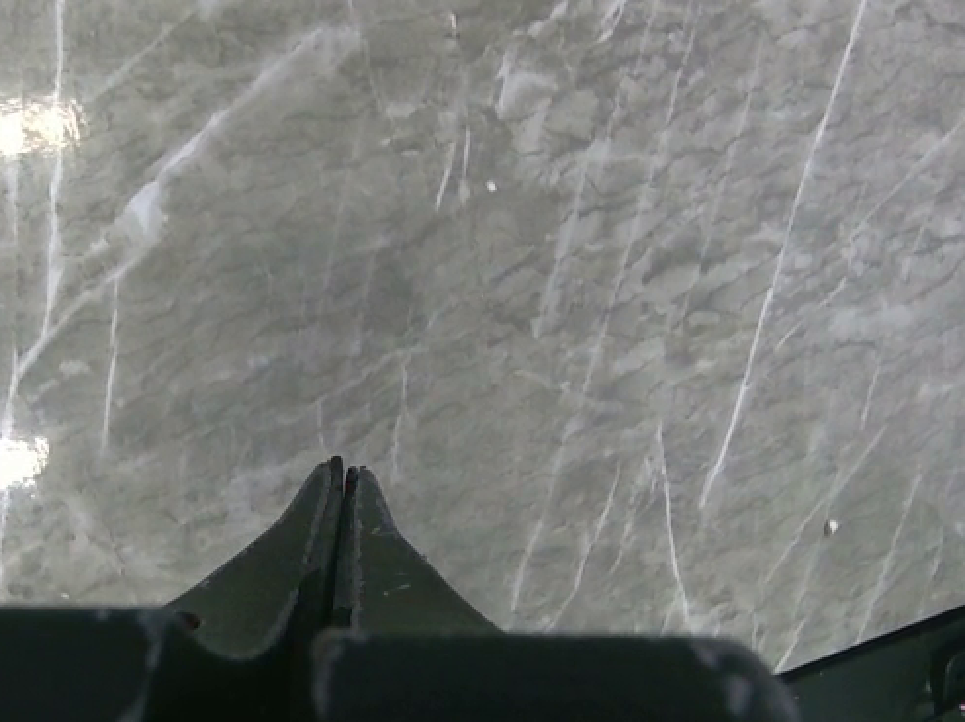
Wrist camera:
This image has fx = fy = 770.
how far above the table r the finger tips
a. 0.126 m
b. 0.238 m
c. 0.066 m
a. 0.126 m
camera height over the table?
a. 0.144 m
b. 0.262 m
b. 0.262 m
